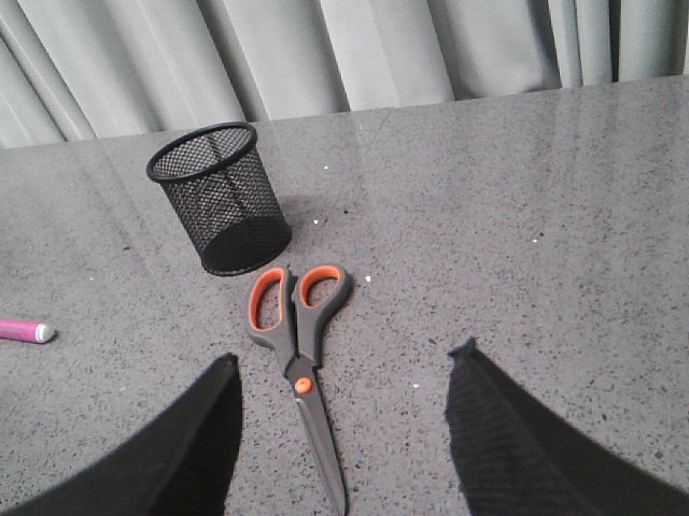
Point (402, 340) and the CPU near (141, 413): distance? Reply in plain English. The camera can't see the CPU from here.
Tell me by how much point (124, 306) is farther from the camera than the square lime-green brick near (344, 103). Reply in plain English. I can't find the square lime-green brick in this picture.
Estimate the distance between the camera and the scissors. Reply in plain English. From the viewpoint of this photo, the scissors are 32.9 cm away.
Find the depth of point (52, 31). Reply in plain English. Measured from the camera, point (52, 31) is 71.3 cm away.
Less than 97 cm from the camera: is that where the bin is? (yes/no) Yes.
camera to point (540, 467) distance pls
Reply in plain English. The camera's distance to point (540, 467) comes out to 7.0 cm.
